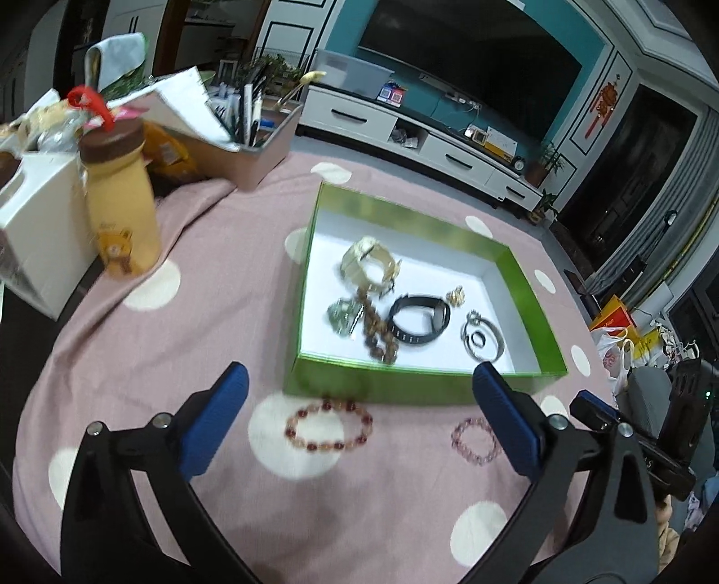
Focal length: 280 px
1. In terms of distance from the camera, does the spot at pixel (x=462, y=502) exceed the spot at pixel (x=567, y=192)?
nope
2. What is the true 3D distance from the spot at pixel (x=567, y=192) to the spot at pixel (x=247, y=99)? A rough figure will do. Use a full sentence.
The vector from the spot at pixel (x=567, y=192) to the spot at pixel (x=247, y=99) has a length of 304 cm.
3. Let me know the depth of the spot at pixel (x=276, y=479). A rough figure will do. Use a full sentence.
Relative to the camera, the spot at pixel (x=276, y=479) sits at a depth of 15 cm.
